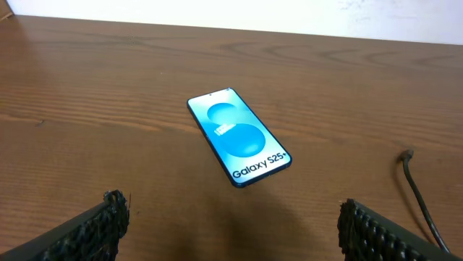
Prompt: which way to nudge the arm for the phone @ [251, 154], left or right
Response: right

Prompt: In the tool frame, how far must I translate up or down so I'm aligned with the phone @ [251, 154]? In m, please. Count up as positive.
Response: -0.071

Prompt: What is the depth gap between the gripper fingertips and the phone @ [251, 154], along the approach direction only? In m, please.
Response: 0.159

